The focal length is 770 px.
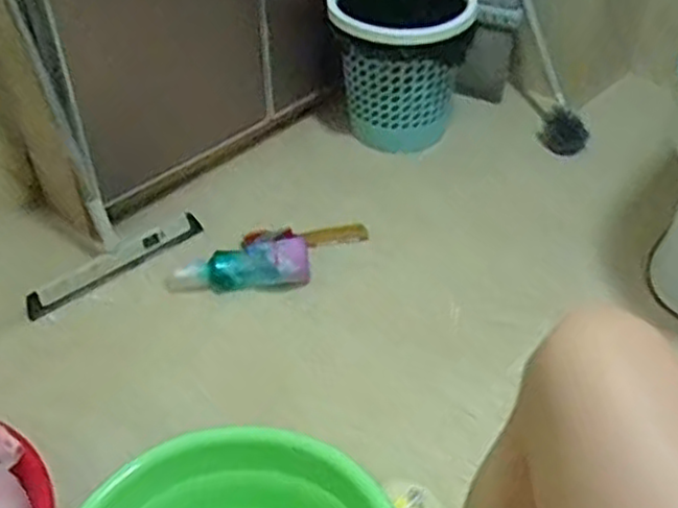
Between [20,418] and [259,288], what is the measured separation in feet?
1.280

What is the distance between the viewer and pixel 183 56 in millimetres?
1353

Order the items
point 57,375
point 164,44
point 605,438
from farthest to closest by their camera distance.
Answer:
point 164,44, point 57,375, point 605,438

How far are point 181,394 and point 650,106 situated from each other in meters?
1.089

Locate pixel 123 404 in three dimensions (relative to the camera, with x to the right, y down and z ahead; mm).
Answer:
(-305, 213, 1099)

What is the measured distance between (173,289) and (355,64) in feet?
1.648

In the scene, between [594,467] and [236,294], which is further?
[236,294]

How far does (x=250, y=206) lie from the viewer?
1354 mm

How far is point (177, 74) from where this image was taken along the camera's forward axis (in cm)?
136.5

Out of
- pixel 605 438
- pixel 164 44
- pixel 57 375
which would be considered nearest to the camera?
pixel 605 438

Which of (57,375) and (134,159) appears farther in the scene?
(134,159)

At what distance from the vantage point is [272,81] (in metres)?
1.384

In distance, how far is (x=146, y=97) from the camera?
137.7 centimetres

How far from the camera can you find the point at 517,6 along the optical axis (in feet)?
4.639

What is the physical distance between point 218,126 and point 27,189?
347 mm

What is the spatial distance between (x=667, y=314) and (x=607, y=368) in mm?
777

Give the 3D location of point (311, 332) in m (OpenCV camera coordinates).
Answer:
(-0.040, 0.116, 1.141)

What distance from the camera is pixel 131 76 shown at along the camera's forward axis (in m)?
1.356

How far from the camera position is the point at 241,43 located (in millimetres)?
1340

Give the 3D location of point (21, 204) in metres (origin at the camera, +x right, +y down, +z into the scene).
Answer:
(-0.503, -0.078, 1.235)

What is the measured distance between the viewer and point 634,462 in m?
0.435

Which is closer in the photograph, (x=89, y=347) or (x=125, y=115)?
(x=89, y=347)

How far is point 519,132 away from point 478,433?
26.50 inches
